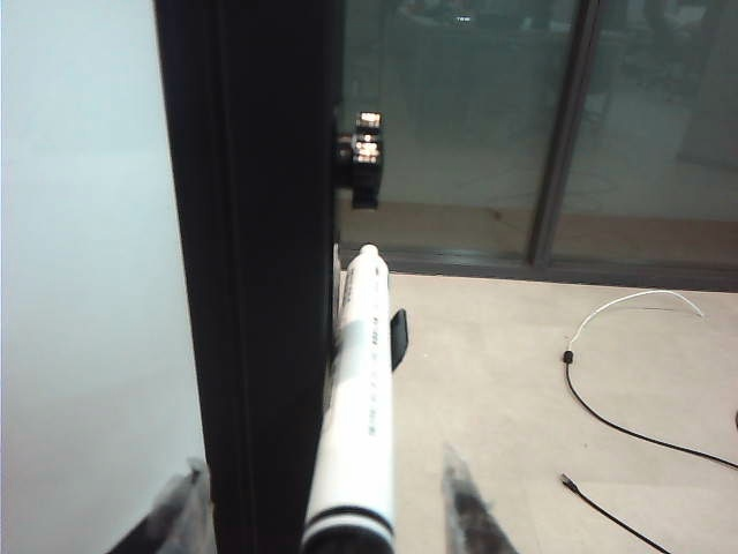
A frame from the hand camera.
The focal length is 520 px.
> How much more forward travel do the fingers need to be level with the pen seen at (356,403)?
That'd be 2 cm.
